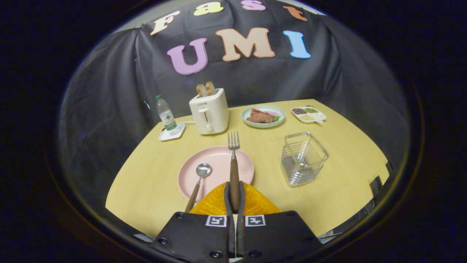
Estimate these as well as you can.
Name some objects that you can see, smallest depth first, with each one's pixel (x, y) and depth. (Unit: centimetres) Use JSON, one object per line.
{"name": "spoon with wooden handle", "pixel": [203, 170], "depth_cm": 31.9}
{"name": "pink plate", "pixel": [219, 157], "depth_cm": 36.7}
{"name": "white toaster", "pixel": [210, 113], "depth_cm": 43.6}
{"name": "bread slice", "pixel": [209, 86], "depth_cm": 46.9}
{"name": "white divided tray", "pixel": [316, 116], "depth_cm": 47.2}
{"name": "cooked meat", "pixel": [255, 116], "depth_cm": 51.2}
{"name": "white coaster", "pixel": [165, 136], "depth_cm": 55.1}
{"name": "light blue plate", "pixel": [246, 114], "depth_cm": 58.9}
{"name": "colorful letter cutout", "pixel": [178, 63], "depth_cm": 61.2}

